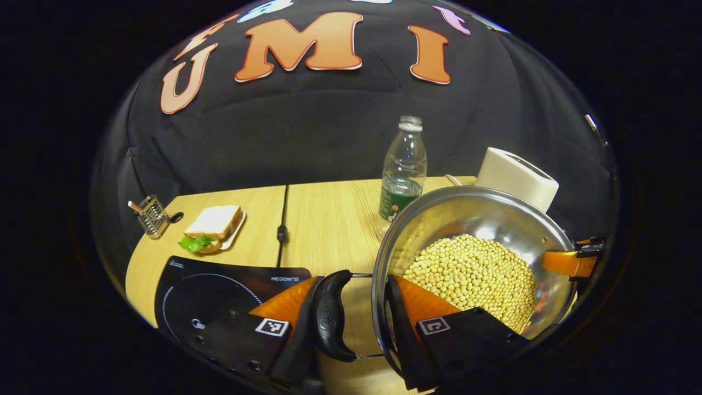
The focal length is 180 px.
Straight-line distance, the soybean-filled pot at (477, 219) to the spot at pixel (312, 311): 24.3 centimeters.
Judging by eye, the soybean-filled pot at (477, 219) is 20.3 centimeters from the camera.
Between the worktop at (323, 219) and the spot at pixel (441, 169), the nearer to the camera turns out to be the worktop at (323, 219).
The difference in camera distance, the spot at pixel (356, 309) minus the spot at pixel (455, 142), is -32.2 centimeters.
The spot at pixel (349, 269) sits 25.3 centimeters from the camera.
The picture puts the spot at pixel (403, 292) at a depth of 10.4 centimeters.
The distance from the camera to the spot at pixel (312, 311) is 8.6 centimeters.
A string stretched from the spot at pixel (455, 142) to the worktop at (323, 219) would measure 53.2 centimeters.
